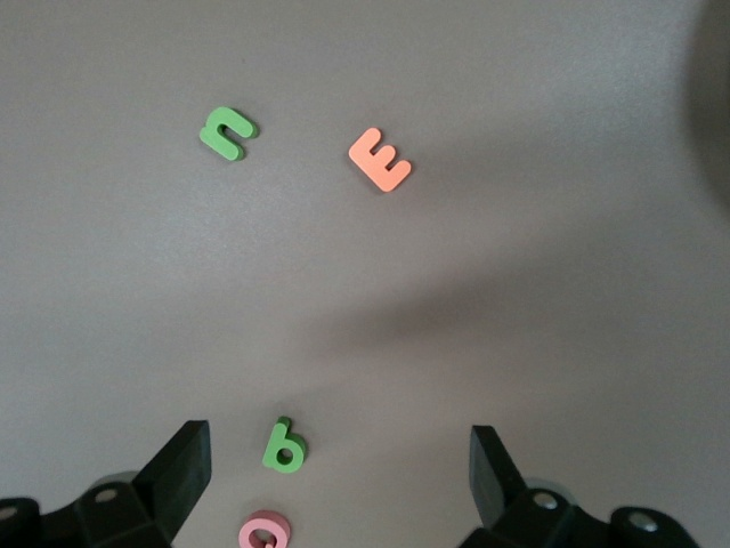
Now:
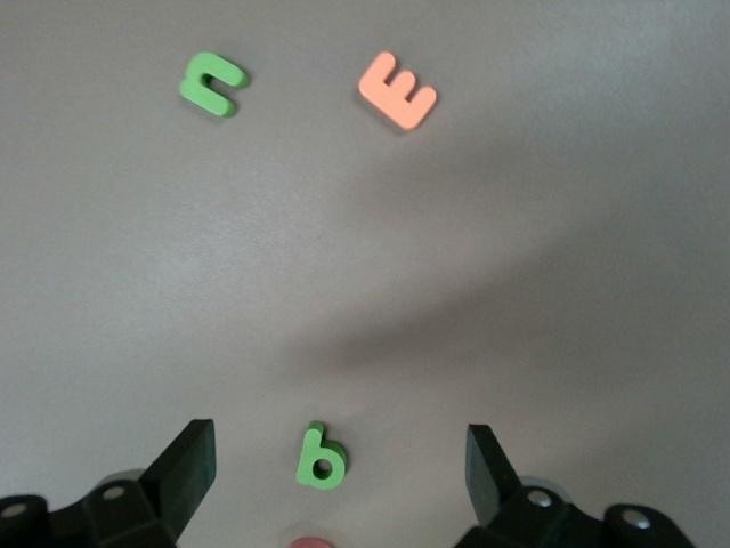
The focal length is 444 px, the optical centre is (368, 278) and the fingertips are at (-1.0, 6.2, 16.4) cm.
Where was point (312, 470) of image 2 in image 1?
[276, 457]
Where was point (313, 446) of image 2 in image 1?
[278, 437]
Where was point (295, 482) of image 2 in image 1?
[261, 464]
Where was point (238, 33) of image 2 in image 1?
[253, 93]
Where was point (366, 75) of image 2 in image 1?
[355, 144]
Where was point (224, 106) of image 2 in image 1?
[235, 153]
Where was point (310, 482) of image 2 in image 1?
[274, 466]
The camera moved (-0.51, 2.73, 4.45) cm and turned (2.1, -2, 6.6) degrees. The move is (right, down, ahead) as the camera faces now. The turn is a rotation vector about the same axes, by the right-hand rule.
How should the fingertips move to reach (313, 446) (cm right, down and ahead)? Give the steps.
Match in image 1: (278, 437)
Lens distortion: small
With the camera's turn undone = (278, 437) rotated by (-2.1, 2, -6.6) degrees = (313, 463)
Parallax in y = 463 − 446 = 17 px
Pixels from centre = 463 − 278 = 185 px
Depth = (focal length × move down − pixels from centre × move ahead) / parallax = (444 × 2.73 − 185 × 4.45) / 17 = (1212.12 − 823.25) / 17 = 388.87 / 17 = 22.9 cm
Right of the camera = (x − centre x) × depth / focal length = (313 − 368) × 22.9 / 444 = -2.8 cm
Down from the camera = (y − centre y) × depth / focal length = (446 − 278) × 22.9 / 444 = 8.7 cm
Offset = (right, down, depth) − fingertips = (-2.8, 8.7, 22.9) − (-1.0, 6.2, 16.4) = (-1.8, 2.5, 6.5) cm
Would closing now pinch that exact spot? no
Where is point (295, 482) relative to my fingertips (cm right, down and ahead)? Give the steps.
Match in image 1: (261, 464)
Lens distortion: small, but the parallax is too slight for a reliable depth
Depth ≈ 23.8 cm
Right of the camera = (x − centre x) × depth / focal length = (295 − 368) × 23.8 / 444 = -3.9 cm
Down from the camera = (y − centre y) × depth / focal length = (482 − 278) × 23.8 / 444 = 10.9 cm
Offset = (right, down, depth) − fingertips = (-3.9, 10.9, 23.8) − (-1.0, 6.2, 16.4) = (-2.9, 4.7, 7.4) cm
Would closing now pinch that exact spot? no
